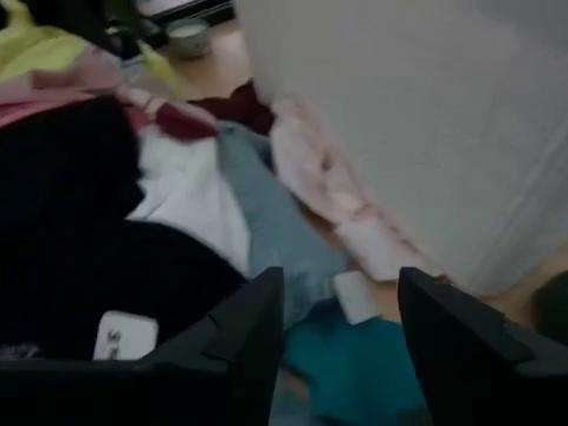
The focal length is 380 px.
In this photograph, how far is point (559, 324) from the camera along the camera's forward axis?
237mm

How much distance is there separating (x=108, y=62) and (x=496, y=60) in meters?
0.379

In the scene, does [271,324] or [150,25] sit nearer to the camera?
[271,324]

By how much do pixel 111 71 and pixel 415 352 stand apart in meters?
0.408

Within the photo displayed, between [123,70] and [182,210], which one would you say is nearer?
[182,210]

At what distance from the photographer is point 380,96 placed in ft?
0.799

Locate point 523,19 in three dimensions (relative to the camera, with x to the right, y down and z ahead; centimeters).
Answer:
(9.3, -7.5, 14.3)

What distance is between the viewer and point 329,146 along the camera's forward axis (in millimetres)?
335

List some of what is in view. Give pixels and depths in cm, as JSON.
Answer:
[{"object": "teal cloth", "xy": [355, 367], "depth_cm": 24.5}]

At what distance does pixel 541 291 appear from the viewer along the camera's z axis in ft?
0.859

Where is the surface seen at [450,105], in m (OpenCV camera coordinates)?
(0.088, -0.056, 0.197)

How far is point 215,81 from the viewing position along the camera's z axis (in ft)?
1.742

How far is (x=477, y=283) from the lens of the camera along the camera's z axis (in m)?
0.260

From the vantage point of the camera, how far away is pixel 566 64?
0.450 feet

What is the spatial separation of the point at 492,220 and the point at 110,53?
409 mm

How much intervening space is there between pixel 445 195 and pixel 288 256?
0.358 ft

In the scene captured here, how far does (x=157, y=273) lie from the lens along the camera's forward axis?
220 mm

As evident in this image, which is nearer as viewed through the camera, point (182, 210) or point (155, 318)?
point (155, 318)
